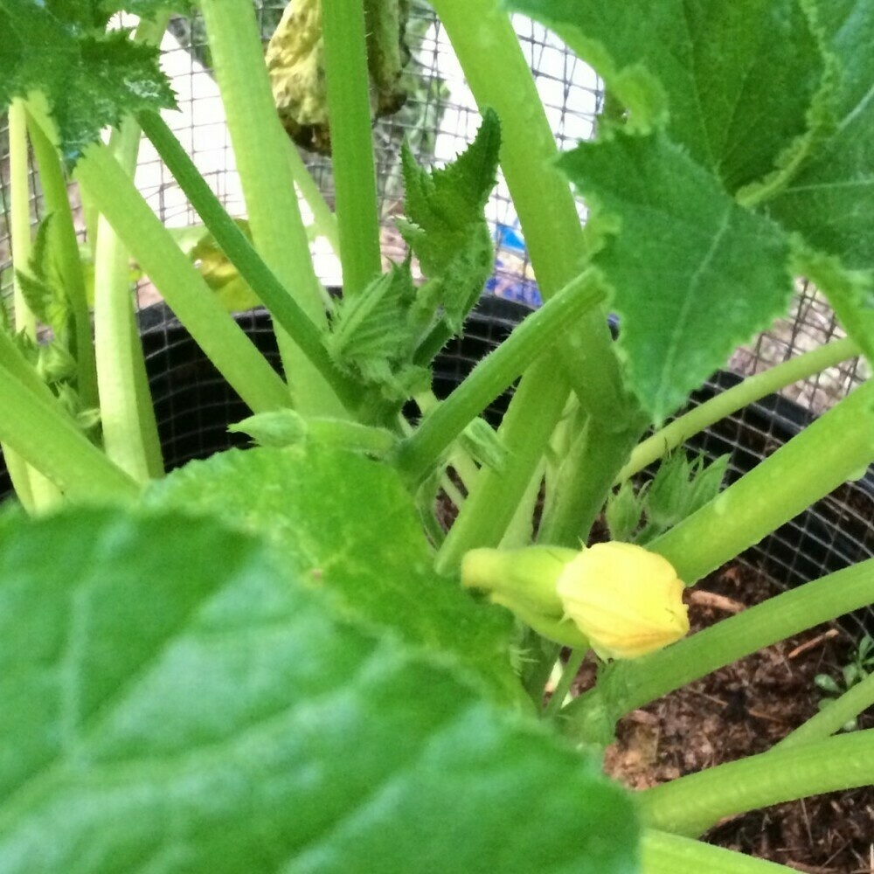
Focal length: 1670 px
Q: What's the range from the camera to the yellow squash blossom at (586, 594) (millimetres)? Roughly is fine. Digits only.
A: 685
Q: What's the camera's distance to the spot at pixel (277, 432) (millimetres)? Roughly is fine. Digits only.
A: 696
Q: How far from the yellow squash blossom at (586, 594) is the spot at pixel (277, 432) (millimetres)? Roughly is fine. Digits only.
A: 144
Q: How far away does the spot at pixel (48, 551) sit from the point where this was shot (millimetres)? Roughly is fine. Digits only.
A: 429
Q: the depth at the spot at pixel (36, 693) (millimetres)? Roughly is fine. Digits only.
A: 433
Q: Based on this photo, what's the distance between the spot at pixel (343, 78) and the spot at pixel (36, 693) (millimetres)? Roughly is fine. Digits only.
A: 354
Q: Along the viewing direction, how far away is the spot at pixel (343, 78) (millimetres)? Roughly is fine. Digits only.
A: 705
